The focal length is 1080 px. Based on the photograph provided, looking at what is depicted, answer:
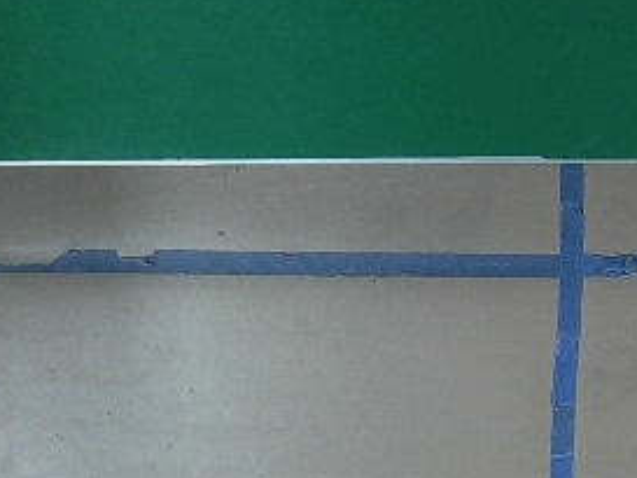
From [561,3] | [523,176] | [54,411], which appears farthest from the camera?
[54,411]

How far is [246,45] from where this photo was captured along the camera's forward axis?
0.38 m

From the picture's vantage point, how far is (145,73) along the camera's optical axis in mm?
385

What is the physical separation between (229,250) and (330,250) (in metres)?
0.04

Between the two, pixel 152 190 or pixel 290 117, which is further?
pixel 152 190

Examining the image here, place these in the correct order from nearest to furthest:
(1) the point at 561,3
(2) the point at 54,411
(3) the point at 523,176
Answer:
(1) the point at 561,3, (3) the point at 523,176, (2) the point at 54,411

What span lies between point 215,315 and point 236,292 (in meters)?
0.01

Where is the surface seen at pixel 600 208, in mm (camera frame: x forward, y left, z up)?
(443, -118, 13)

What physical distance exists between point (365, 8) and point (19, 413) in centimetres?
24.0

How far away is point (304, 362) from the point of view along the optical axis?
46.7 cm

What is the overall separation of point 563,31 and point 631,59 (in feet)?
0.08

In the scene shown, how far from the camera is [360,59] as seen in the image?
0.38 m

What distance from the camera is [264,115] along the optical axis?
15.02 inches

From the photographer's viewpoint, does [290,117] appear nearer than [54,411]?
Yes

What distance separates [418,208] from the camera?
17.82 inches

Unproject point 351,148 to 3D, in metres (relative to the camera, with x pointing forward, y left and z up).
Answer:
(0.379, -0.012, 0.031)

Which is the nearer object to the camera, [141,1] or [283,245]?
[141,1]

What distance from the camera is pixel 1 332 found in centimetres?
48.1

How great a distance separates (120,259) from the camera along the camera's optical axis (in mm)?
471

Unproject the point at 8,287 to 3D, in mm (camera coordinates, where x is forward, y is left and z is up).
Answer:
(479, 130, -22)

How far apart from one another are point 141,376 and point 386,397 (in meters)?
0.11

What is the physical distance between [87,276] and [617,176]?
0.23m

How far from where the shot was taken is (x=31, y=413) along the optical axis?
1.591 ft
